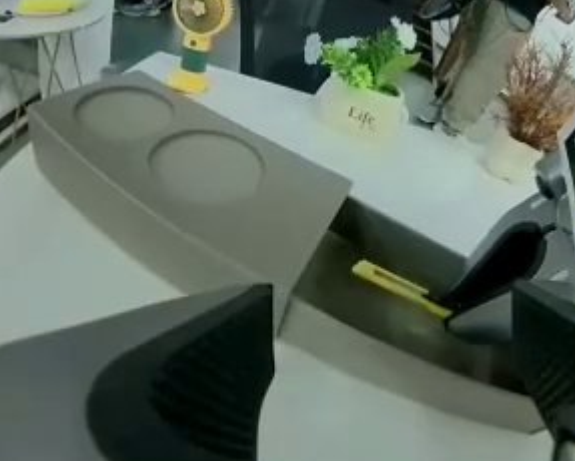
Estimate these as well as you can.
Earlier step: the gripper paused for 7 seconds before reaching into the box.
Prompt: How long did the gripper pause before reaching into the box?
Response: 7 seconds

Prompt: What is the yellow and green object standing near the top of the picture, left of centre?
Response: It is a small fan on a stand.

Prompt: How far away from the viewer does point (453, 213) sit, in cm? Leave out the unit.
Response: 35.3

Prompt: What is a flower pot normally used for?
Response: Holding a growing plant

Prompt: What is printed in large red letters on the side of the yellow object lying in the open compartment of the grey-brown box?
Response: No large red letters can be seen on the yellow object.

